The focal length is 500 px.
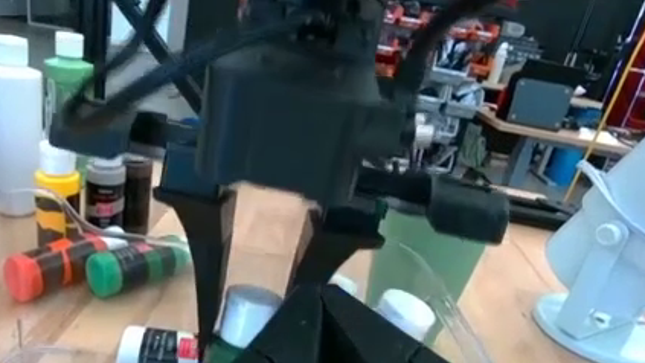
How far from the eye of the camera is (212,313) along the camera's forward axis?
0.217 metres

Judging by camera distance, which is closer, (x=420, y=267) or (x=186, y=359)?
(x=186, y=359)

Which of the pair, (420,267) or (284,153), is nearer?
(284,153)

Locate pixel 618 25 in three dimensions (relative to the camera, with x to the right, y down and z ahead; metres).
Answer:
(2.096, -1.107, 3.881)

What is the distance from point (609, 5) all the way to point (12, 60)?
4298mm

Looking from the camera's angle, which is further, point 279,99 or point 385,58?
point 385,58

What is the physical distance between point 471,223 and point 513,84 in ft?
6.741

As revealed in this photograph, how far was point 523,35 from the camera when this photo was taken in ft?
12.858

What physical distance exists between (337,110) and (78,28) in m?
0.638

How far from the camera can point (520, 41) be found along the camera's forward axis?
3833mm

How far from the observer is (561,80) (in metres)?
2.059

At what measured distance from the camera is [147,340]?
0.279m

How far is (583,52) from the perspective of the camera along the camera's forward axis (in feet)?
12.801

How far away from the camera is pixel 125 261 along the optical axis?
1.202 ft

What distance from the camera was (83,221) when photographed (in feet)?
1.287

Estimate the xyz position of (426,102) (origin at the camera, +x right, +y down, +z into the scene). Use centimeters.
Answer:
(42.0, -32.1, 214.5)

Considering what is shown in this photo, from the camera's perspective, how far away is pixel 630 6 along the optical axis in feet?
12.655

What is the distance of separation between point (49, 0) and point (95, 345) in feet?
18.266

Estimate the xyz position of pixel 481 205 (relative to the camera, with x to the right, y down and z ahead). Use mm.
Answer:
(61, 10, 200)

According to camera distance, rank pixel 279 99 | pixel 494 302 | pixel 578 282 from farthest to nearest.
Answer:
pixel 494 302 → pixel 578 282 → pixel 279 99

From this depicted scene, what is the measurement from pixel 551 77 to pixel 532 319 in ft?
5.914

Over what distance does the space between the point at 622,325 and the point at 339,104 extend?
417mm

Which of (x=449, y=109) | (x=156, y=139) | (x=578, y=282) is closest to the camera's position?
(x=156, y=139)
